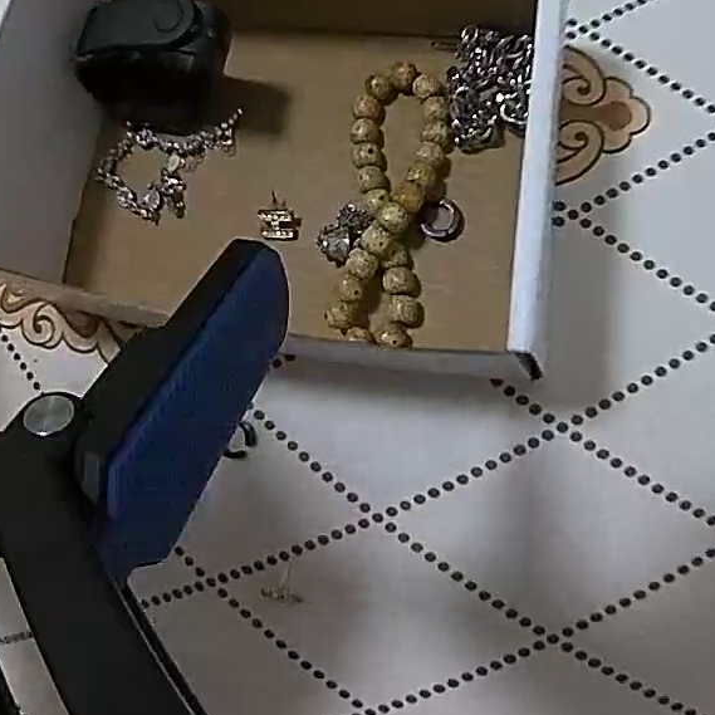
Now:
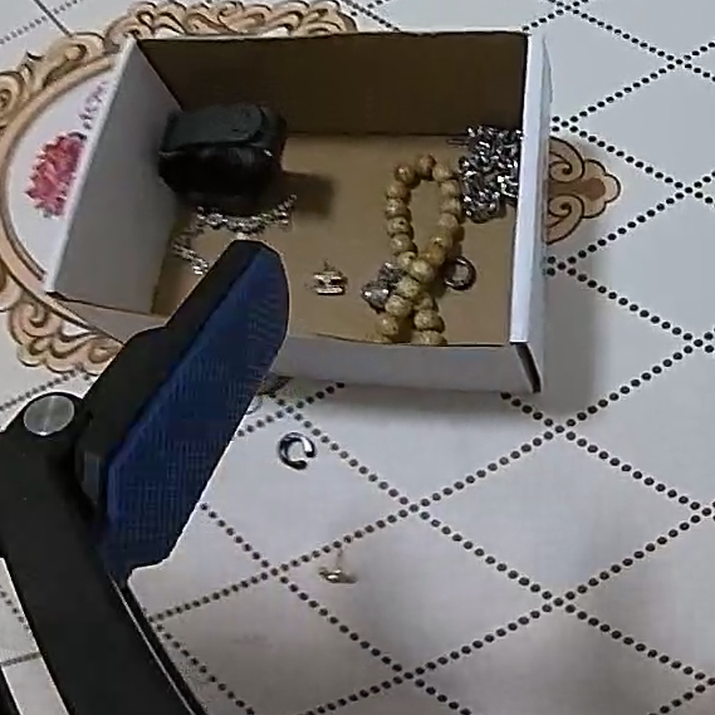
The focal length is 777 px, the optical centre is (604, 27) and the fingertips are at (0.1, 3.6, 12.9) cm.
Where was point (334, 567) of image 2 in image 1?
[279, 582]
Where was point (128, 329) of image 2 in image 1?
[47, 276]
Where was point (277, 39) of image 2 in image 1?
out of view
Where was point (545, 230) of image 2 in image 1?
[555, 170]
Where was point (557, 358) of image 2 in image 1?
[561, 334]
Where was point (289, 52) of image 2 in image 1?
out of view
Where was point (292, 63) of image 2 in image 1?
out of view
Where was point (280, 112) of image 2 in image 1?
[221, 5]
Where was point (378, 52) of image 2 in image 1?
out of view
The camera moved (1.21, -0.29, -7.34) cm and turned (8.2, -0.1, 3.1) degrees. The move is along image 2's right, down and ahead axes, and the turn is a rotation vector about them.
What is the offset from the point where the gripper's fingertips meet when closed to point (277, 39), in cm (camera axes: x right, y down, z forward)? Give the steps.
Same point in image 1: out of view, so can't triangulate
Depth by eye ≈ 29.0 cm
Right of the camera ≈ -13.1 cm
Down from the camera ≈ 0.5 cm
From the fingertips = (right, down, depth) - fingertips = (-13.1, 0.5, 29.0) - (0.1, 3.6, 12.9) = (-13.2, -3.1, 16.1) cm
Between the fingers? no
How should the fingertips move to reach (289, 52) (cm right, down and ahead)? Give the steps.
Same point in image 1: out of view, so can't triangulate
Depth by eye ≈ 29.5 cm
Right of the camera ≈ -12.7 cm
Down from the camera ≈ 1.0 cm
From the fingertips = (right, down, depth) - fingertips = (-12.7, 1.0, 29.5) - (0.1, 3.6, 12.9) = (-12.8, -2.6, 16.6) cm
Between the fingers? no
